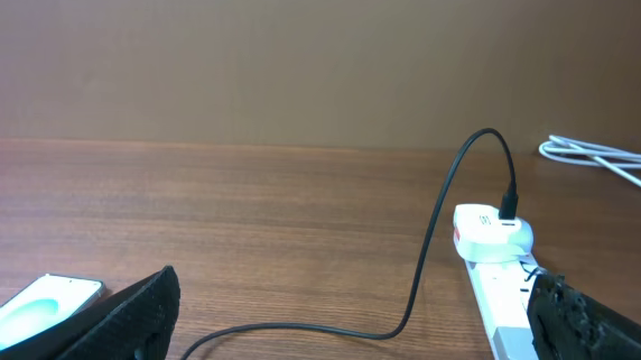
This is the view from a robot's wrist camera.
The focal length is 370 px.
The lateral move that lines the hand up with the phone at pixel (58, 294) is 26 centimetres left.
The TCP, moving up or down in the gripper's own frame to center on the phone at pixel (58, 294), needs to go 17 centimetres down.
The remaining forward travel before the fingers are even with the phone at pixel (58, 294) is 17 centimetres.
